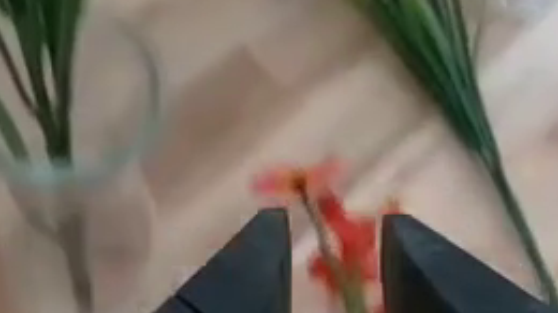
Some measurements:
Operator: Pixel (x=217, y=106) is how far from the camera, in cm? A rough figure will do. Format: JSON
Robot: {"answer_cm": 32}
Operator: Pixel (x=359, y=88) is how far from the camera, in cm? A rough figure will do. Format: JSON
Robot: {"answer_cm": 34}
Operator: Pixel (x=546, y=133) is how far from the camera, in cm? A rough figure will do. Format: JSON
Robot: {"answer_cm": 36}
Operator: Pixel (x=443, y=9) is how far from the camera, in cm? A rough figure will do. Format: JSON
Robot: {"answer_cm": 35}
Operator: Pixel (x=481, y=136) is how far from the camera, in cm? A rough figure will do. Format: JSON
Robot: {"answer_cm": 34}
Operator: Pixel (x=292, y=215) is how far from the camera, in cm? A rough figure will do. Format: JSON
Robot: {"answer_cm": 31}
